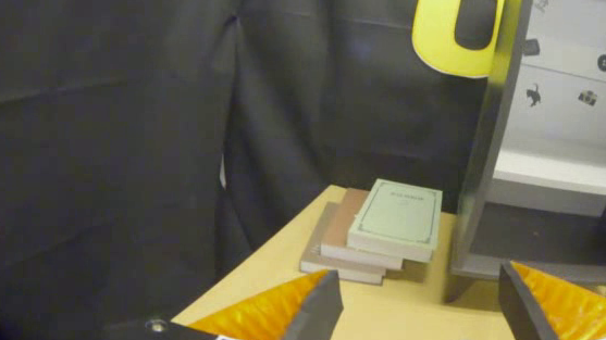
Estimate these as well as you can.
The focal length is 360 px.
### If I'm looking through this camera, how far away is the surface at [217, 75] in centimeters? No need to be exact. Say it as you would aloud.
Ninety-seven centimetres.

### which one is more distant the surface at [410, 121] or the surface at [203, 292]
The surface at [203, 292].

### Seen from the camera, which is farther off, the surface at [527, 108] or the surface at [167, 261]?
The surface at [167, 261].

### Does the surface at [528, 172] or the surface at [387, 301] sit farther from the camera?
The surface at [387, 301].

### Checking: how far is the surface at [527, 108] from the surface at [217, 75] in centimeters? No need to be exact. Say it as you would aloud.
Eighty-four centimetres.

